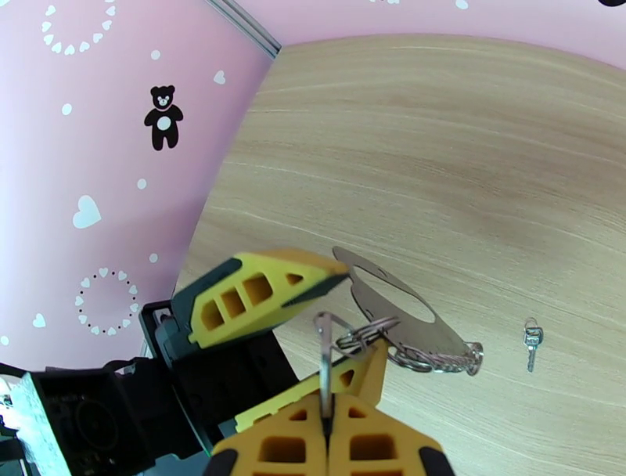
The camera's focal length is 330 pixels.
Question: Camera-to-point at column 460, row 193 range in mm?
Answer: 406

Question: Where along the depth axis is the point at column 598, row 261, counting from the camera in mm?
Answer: 286

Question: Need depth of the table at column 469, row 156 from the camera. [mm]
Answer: 409

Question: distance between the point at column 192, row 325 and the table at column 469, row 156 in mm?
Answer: 412

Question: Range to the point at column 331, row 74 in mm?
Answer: 591

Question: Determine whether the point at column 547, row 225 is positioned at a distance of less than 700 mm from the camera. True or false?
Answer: true

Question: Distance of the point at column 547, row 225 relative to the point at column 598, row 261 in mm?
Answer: 86

